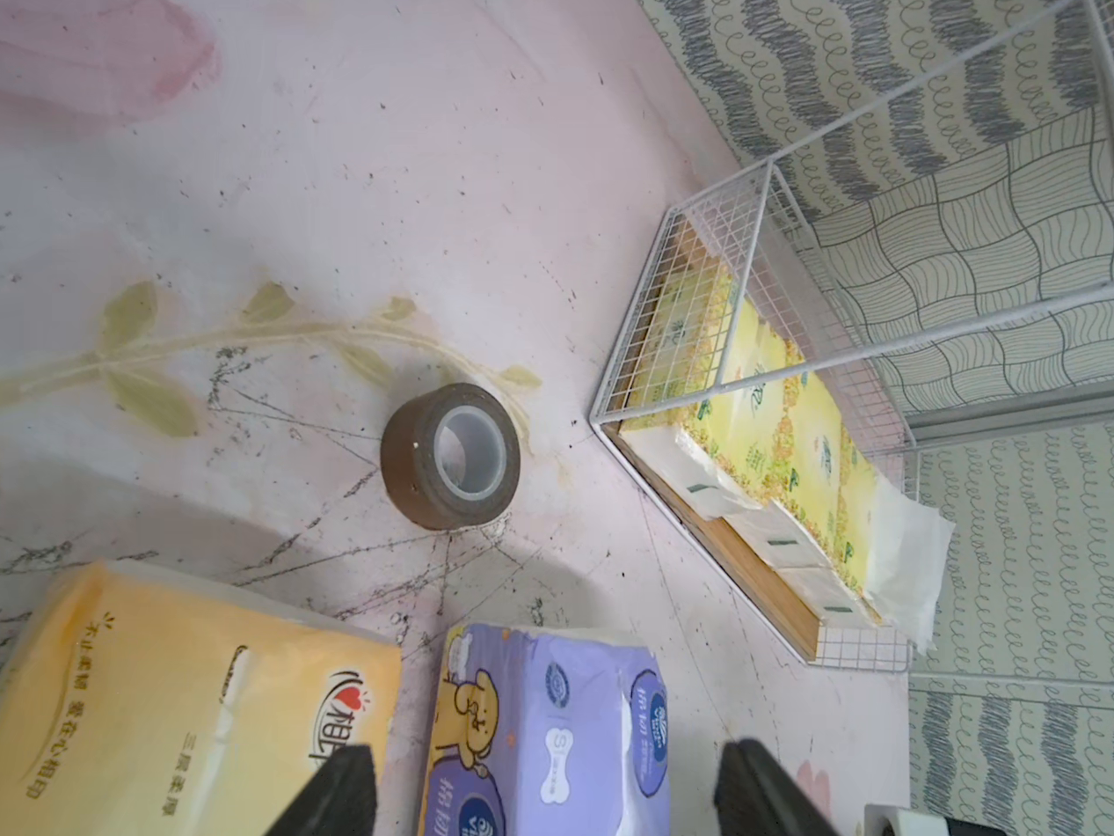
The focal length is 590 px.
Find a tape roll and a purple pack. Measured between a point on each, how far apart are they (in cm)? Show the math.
Tape roll: at (449, 435), depth ~ 24.4 cm
Purple pack: at (543, 826), depth ~ 19.6 cm
Difference across the image ~ 12.8 cm
Depth difference = 24.4 - 19.6 = 4.8 cm
Distance = sqrt(difference across the image**2 + depth difference**2) = sqrt(12.8**2 + 4.8**2) = 13.7 cm
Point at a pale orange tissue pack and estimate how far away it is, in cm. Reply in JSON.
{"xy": [174, 702], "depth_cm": 14.6}
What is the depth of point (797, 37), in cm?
48.9
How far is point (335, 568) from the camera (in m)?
0.227
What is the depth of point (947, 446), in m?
0.830
